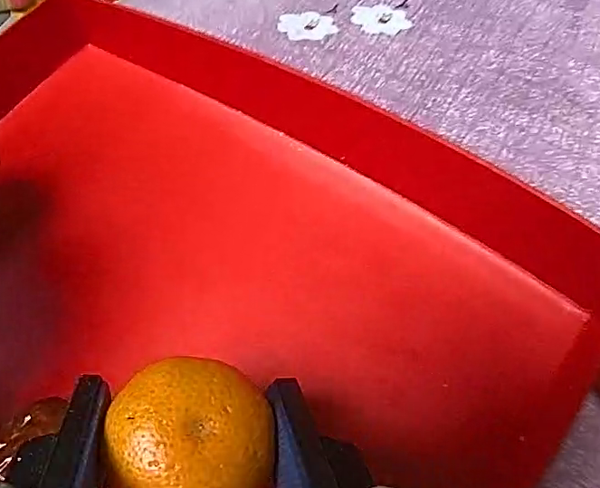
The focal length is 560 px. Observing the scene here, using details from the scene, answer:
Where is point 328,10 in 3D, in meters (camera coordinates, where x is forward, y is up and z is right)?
(0.238, 0.105, 0.017)

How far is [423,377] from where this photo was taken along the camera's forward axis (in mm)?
140

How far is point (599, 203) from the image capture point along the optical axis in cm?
16.5

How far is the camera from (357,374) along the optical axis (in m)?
0.143

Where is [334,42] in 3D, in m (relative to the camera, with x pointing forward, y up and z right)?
(0.225, 0.085, 0.017)

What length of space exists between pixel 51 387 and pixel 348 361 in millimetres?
86

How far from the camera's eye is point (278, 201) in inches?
6.79

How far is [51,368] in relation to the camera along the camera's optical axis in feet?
0.493

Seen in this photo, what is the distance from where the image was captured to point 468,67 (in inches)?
8.10

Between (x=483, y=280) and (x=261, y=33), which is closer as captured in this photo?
(x=483, y=280)

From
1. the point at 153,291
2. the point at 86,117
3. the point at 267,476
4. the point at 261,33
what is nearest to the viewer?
the point at 267,476

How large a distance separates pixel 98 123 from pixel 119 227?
5.1 cm

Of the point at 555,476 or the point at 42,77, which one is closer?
the point at 555,476

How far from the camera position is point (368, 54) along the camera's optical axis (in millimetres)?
218

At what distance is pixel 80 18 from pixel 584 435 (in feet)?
0.790

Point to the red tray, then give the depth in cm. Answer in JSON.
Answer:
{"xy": [371, 204], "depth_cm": 16.8}

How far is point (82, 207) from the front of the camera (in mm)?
180

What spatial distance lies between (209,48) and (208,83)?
1.8 centimetres
